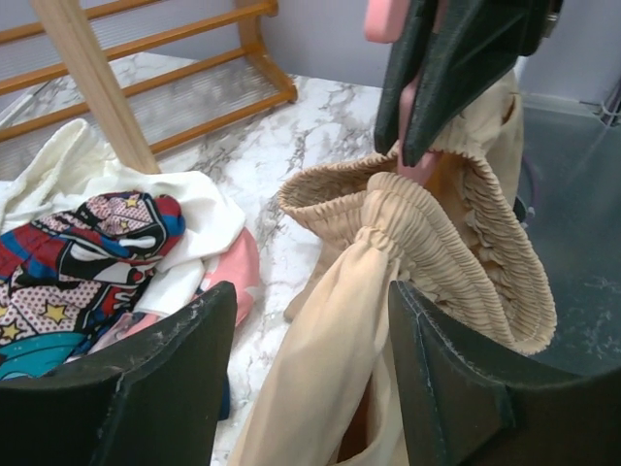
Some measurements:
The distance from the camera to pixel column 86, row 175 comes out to 511 millimetres.
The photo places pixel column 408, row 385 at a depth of 109 millimetres.
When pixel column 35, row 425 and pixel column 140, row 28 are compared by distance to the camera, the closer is pixel column 35, row 425.
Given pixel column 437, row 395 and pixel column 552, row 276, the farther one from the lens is pixel column 552, row 276.
